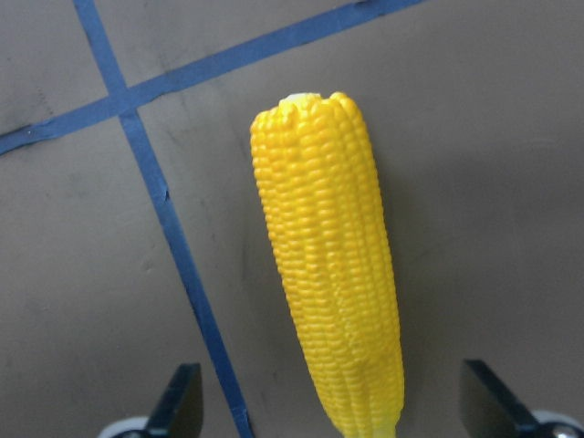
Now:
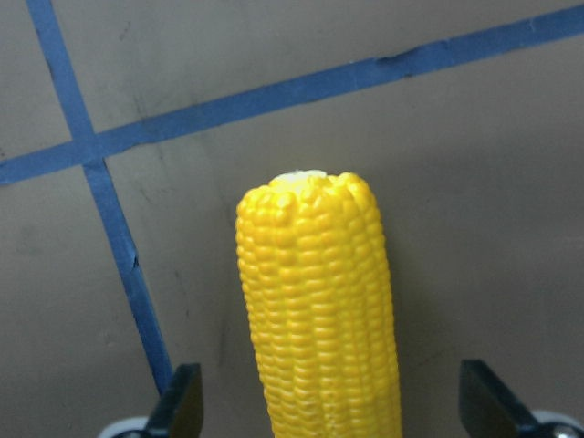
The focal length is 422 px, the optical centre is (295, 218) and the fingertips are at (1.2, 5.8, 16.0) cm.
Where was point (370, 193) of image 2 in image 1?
[357, 109]
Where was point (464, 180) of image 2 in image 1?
[435, 99]
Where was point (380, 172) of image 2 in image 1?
[364, 98]
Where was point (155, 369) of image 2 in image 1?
[189, 288]
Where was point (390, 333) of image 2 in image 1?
[381, 221]
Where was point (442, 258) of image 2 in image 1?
[422, 167]
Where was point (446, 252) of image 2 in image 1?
[426, 161]
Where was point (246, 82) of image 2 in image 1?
[250, 33]
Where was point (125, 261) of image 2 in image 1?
[158, 195]
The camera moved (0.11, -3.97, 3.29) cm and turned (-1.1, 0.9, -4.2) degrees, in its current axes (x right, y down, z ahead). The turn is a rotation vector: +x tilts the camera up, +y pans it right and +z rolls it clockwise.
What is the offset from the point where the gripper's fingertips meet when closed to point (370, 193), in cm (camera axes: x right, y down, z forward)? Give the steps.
In image 1: (357, 109)
Lens distortion: small
Corrected for the turn = (357, 109) rotated by (1.1, -0.9, 4.2) degrees = (359, 105)
Disparity in y = 105 - 193 = -88 px
Pixels from centre = 105 - 218 = -113 px
Depth = (focal length * move down - pixels from centre * move ahead) / disparity = (422 * (-3.97) - (-113) * 3.29) / (-88) = (-1675.34 - (-371.77)) / (-88) = -1303.57 / (-88) = 14.8 cm
Right of the camera = (x - centre x) * depth / focal length = (370 - 295) * 14.8 / 422 = 2.6 cm
Down from the camera = (y - centre y) * depth / focal length = (193 - 218) * 14.8 / 422 = -0.9 cm
From the fingertips = (right, down, depth) - fingertips = (2.6, -0.9, 14.8) - (1.2, 5.8, 16.0) = (1.4, -6.7, -1.2) cm
Would closing now pinch that exact spot? no
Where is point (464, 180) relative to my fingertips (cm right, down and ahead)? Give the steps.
In image 1: (435, 99)
Lens distortion: small
Corrected for the turn = (435, 99) rotated by (1.1, -0.9, 4.2) degrees = (437, 101)
Disparity in y = 101 - 180 = -79 px
Pixels from centre = 101 - 218 = -117 px
Depth = (focal length * move down - pixels from centre * move ahead) / disparity = (422 * (-3.97) - (-117) * 3.29) / (-79) = (-1675.34 - (-384.93)) / (-79) = -1290.41 / (-79) = 16.3 cm
Right of the camera = (x - centre x) * depth / focal length = (464 - 295) * 16.3 / 422 = 6.5 cm
Down from the camera = (y - centre y) * depth / focal length = (180 - 218) * 16.3 / 422 = -1.5 cm
From the fingertips = (right, down, depth) - fingertips = (6.5, -1.5, 16.3) - (1.2, 5.8, 16.0) = (5.3, -7.3, 0.3) cm
Would closing now pinch that exact spot? no
